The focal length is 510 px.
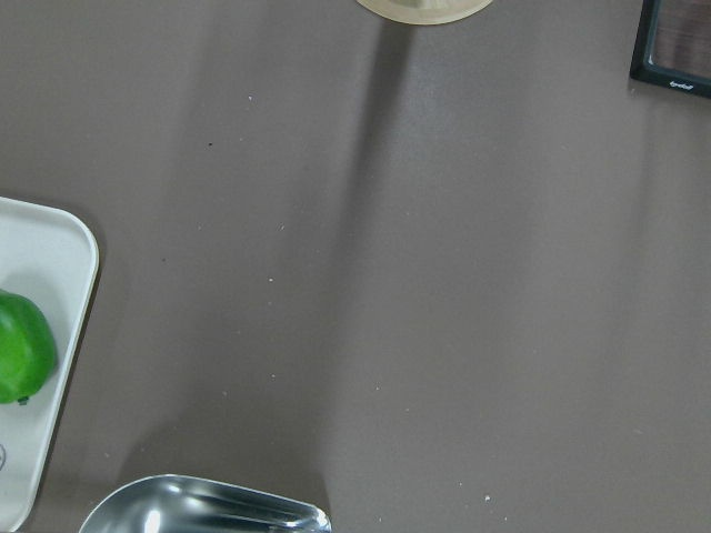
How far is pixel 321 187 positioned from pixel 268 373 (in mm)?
133

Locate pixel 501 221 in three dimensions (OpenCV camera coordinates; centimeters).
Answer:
(10.0, -3.0, 35.6)

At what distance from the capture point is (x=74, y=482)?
33.5cm

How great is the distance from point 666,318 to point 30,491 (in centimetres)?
43.5

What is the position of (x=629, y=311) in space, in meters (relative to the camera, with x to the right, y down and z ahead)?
(0.185, 0.032, 0.350)

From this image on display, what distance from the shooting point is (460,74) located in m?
0.368

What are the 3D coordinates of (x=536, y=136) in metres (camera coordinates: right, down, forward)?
(0.126, -0.091, 0.363)

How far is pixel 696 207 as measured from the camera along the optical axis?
1.173ft

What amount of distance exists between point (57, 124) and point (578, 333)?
39.0 cm

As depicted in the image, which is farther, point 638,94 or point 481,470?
point 638,94

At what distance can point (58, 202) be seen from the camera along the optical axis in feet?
1.166

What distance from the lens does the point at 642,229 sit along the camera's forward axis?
0.356 meters

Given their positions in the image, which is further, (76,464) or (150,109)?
(150,109)

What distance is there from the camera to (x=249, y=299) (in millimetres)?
349

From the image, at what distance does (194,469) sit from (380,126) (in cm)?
26.4

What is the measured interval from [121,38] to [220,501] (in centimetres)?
32.4

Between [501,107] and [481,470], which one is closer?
[481,470]

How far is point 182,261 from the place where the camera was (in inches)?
13.85

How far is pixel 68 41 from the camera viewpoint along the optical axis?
36.9 centimetres

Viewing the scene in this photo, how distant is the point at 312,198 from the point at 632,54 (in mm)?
253

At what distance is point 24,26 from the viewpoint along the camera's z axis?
37.0cm
